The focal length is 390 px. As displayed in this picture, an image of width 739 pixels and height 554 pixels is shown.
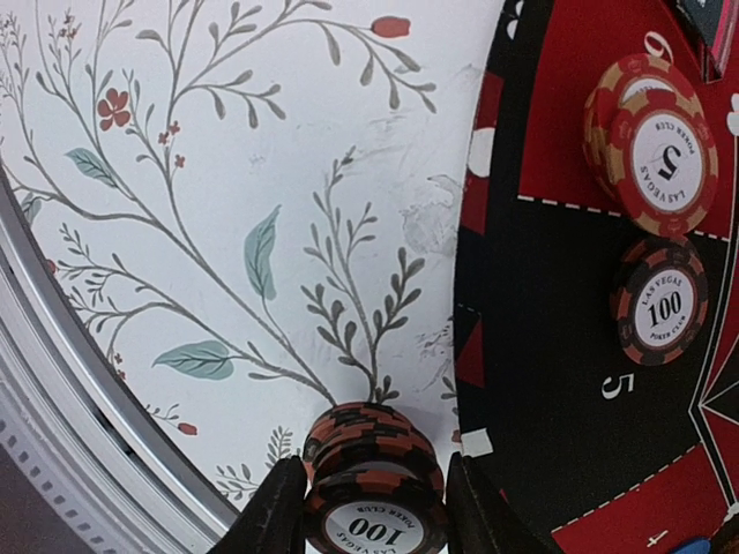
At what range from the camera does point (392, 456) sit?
0.092 meters

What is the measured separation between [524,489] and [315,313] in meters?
0.103

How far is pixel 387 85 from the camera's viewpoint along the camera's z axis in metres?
0.102

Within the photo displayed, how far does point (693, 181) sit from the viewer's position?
0.080 m

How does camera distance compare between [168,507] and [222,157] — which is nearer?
[222,157]

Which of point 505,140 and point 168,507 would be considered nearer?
point 505,140

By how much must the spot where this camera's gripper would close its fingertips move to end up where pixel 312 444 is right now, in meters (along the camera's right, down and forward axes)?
(-0.019, -0.002, 0.016)

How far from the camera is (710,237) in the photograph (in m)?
0.101

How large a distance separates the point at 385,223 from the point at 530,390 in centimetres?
7.1

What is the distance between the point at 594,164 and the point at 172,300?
13.7 cm

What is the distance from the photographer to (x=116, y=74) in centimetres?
10.5

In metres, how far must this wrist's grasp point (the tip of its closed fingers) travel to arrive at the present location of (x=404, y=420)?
0.029

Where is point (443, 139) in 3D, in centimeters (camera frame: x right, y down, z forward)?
(2.0, -3.8, 10.4)

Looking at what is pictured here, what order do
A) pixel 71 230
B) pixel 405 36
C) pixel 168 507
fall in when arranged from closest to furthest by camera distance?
1. pixel 405 36
2. pixel 71 230
3. pixel 168 507

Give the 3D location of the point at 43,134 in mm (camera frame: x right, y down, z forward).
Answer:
(-129, -55, 111)

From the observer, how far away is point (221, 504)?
5.58 inches

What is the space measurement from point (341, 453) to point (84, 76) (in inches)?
6.04

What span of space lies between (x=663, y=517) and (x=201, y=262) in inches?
9.08

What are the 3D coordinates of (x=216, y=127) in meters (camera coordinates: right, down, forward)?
(-0.047, -0.045, 0.108)

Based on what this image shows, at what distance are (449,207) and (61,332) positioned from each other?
15.8 centimetres

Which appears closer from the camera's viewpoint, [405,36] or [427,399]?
[405,36]

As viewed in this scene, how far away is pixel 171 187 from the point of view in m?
0.113

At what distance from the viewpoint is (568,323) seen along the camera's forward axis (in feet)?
0.366

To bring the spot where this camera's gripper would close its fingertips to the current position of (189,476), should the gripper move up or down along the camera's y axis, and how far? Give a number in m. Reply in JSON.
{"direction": "down", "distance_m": 0.033}

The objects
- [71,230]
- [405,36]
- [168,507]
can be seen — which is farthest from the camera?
[168,507]

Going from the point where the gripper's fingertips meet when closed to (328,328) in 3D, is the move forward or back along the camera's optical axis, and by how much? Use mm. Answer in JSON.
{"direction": "forward", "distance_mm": 26}

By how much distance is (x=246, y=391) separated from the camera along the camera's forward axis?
126mm
